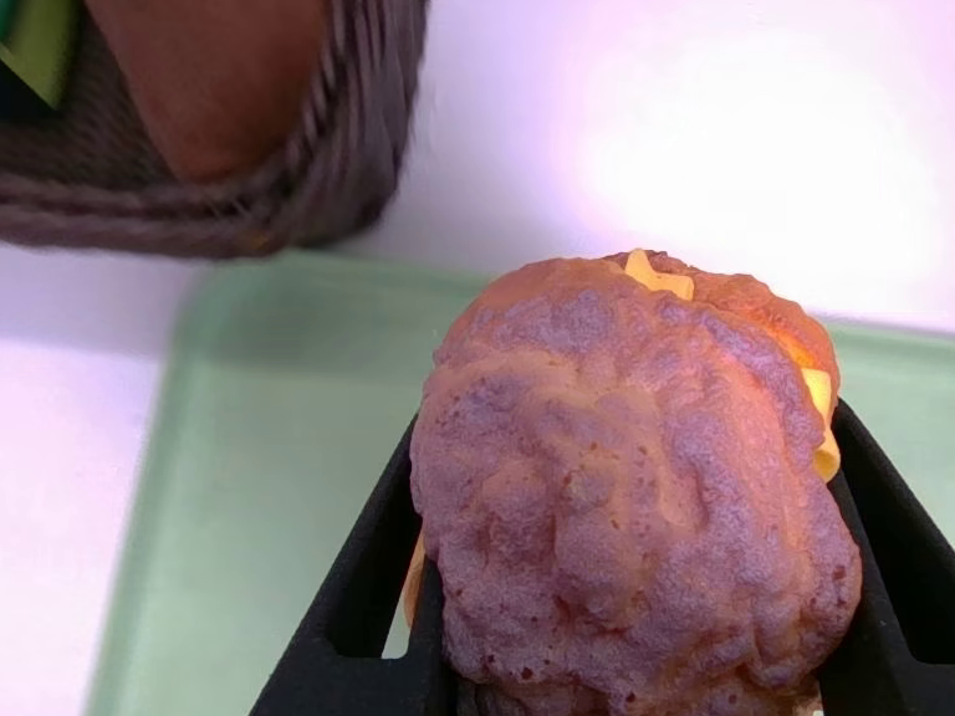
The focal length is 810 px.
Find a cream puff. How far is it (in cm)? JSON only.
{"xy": [623, 537], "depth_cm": 8.3}
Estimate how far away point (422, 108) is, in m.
0.297
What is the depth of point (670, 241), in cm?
27.7
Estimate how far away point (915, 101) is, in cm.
27.3
